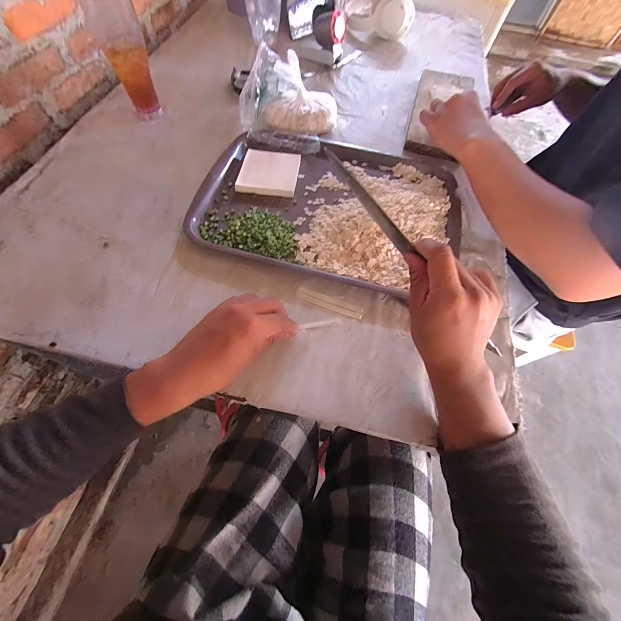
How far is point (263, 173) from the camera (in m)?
0.480
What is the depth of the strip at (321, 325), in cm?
37.9
